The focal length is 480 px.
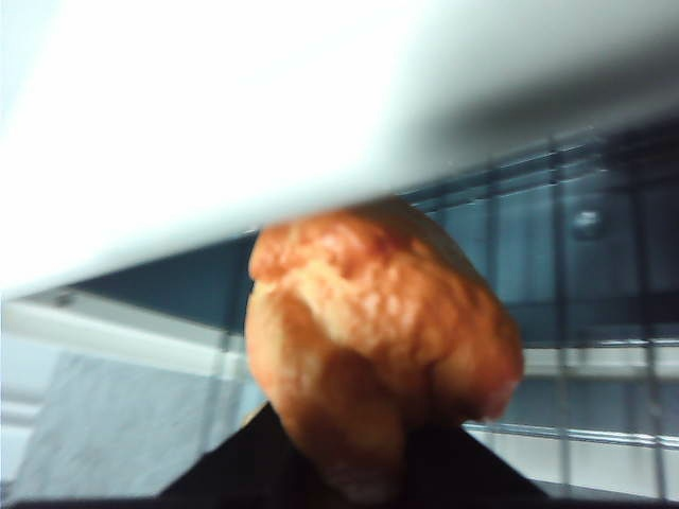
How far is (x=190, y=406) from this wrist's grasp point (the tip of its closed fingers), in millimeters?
328

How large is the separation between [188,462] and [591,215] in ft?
1.121

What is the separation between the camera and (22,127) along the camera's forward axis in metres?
0.100

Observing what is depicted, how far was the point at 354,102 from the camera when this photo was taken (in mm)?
57

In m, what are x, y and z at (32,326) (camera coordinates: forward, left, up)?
(0.225, 0.148, -0.034)

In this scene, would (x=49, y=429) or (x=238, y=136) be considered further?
(x=49, y=429)

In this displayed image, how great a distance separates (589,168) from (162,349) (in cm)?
23.5

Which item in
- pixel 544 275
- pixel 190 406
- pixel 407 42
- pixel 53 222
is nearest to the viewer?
pixel 407 42

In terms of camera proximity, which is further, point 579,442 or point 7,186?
point 579,442

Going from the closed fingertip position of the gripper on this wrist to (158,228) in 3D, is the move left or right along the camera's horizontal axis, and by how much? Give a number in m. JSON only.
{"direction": "left", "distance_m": 0.036}

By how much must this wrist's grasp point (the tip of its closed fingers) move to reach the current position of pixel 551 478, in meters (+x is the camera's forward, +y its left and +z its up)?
(0.080, -0.085, -0.066)

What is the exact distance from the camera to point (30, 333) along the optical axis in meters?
0.227

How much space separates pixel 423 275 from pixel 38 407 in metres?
0.744

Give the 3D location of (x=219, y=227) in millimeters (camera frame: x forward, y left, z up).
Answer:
(85, 23, 5)

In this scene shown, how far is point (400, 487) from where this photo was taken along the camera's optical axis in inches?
3.04

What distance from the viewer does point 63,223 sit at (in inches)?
3.95

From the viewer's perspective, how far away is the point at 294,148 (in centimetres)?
6.7

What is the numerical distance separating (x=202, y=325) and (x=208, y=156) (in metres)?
0.219

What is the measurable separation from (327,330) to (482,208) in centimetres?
19.3

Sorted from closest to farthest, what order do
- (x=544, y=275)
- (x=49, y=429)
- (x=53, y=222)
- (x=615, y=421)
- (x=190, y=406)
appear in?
(x=53, y=222)
(x=615, y=421)
(x=544, y=275)
(x=190, y=406)
(x=49, y=429)

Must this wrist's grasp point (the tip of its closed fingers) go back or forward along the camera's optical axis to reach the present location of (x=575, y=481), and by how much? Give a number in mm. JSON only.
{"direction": "forward", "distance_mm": 74}

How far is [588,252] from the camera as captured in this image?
206 millimetres

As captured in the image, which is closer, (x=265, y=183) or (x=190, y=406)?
(x=265, y=183)

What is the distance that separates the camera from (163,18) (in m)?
0.067

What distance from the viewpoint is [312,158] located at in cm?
6.8

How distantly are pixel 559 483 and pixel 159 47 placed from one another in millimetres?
215

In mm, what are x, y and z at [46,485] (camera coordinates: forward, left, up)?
(549, 347, -267)
